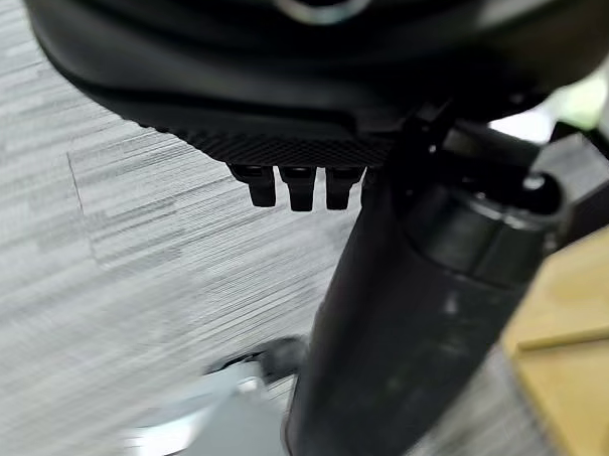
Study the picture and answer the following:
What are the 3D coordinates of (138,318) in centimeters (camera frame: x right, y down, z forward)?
(-32.8, 18.2, 62.9)

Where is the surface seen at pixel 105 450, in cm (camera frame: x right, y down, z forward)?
(-34.2, 38.4, 53.3)

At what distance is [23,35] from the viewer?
108.7 centimetres

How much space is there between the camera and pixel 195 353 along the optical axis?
1.951 feet

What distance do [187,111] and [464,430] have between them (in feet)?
2.26

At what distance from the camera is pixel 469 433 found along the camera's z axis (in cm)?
52.8

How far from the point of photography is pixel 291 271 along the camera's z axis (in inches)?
26.12

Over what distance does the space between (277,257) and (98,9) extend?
25.32 inches

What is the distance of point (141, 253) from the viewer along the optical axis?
0.69 meters

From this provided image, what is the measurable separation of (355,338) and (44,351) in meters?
0.77

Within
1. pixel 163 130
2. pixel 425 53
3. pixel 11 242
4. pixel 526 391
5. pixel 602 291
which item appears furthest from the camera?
pixel 11 242

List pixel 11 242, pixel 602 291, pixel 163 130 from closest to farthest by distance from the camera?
pixel 163 130 → pixel 602 291 → pixel 11 242

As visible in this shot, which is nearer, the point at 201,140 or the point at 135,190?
the point at 201,140

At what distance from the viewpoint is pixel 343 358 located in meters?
0.07

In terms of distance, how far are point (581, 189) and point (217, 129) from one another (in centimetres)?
101.8

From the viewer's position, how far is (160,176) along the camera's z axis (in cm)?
79.1

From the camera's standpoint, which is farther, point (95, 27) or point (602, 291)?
point (602, 291)

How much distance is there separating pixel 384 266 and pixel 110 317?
28.34 inches

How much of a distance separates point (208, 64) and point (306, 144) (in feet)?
0.10

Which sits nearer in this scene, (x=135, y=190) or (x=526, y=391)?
(x=526, y=391)

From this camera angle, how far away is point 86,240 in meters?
0.71

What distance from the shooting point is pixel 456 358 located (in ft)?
0.18

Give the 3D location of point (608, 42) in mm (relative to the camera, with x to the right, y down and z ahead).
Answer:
(45, -27, 43)
